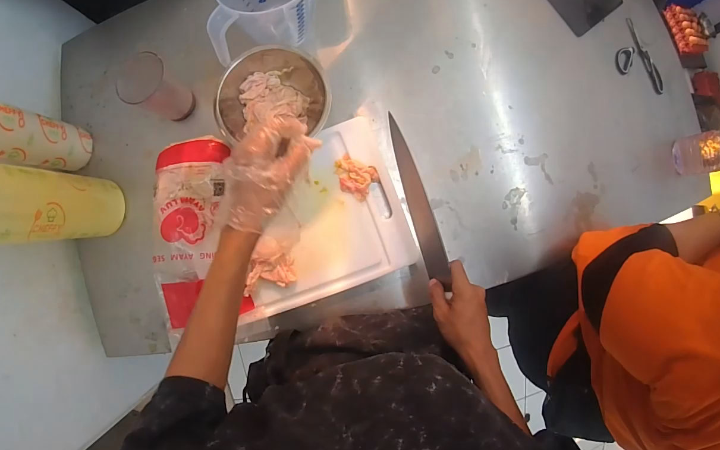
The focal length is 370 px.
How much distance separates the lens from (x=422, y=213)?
0.471m

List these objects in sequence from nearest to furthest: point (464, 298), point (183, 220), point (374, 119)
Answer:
point (464, 298), point (183, 220), point (374, 119)

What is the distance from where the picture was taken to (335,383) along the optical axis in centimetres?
34.8

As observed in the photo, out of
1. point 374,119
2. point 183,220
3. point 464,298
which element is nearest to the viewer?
point 464,298

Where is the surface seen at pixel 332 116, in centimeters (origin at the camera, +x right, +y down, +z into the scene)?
(-4.2, -17.8, 57.9)

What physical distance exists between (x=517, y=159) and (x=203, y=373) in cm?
57.6

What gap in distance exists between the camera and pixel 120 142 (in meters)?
0.555

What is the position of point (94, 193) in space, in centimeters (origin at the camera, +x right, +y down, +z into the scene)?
(-41.9, -4.9, 46.5)

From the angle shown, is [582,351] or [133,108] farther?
[133,108]

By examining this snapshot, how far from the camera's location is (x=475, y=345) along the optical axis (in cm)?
43.2

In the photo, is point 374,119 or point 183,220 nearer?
point 183,220

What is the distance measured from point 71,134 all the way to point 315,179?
452 mm

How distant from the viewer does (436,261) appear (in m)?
0.481

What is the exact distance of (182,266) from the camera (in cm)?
50.5

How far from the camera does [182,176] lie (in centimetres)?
51.4

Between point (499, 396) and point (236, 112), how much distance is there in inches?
22.29

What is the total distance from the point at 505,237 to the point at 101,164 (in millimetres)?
747

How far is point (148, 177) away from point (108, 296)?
0.249 metres

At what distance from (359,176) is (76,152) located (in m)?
0.514

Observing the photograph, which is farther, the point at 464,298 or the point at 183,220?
the point at 183,220

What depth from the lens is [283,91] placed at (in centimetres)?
54.7

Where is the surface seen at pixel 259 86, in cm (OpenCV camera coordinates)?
(-15.8, -22.6, 54.3)

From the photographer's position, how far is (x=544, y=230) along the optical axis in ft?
1.960
